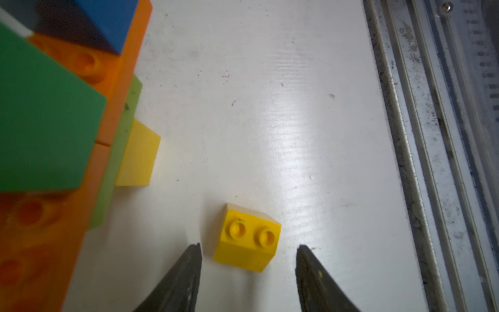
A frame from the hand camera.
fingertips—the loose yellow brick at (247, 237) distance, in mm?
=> 10 millimeters away.
